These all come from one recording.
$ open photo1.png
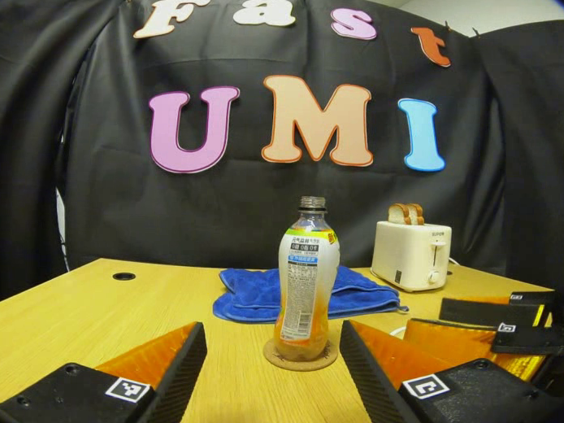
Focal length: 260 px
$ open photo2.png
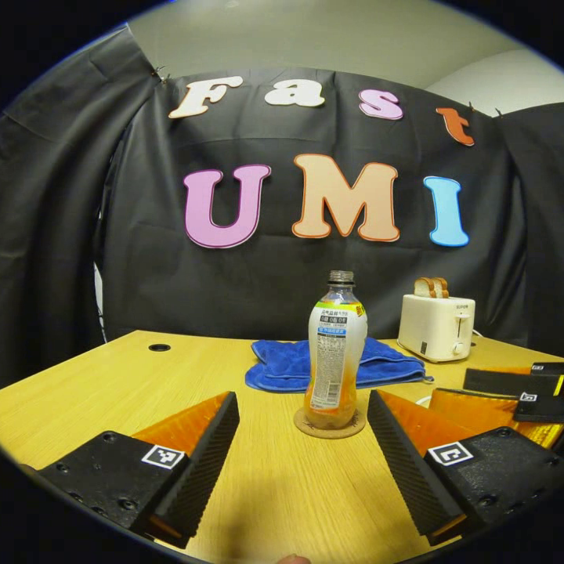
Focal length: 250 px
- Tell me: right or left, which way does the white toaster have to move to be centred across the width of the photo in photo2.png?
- Left.
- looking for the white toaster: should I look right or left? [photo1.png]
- Right.
